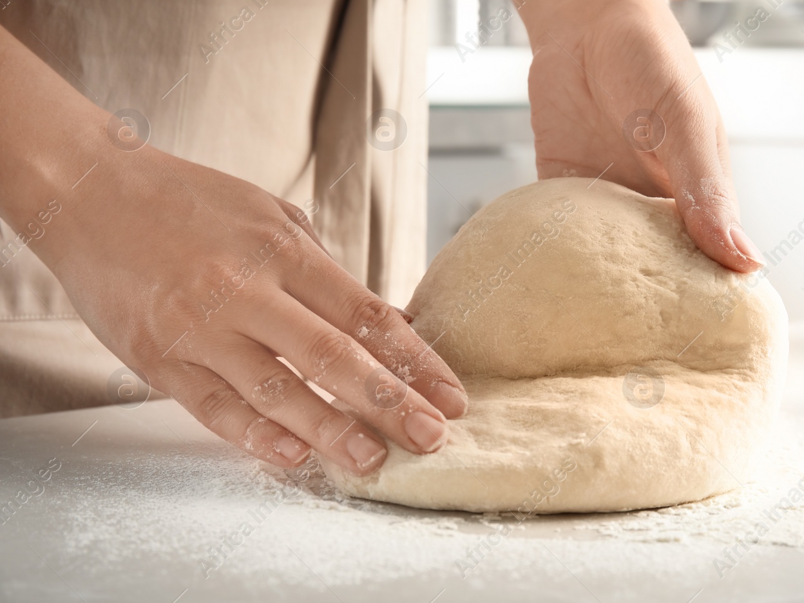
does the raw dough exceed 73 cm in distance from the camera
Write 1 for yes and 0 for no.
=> 0
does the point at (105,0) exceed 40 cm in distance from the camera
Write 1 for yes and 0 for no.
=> 1
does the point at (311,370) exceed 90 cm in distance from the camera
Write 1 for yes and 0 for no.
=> 0
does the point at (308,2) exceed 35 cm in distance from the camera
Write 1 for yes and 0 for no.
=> 1
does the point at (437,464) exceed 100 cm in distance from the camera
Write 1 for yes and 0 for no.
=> 0
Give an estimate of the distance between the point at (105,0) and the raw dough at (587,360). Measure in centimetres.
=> The raw dough at (587,360) lies at a distance from the point at (105,0) of about 28.7 cm.
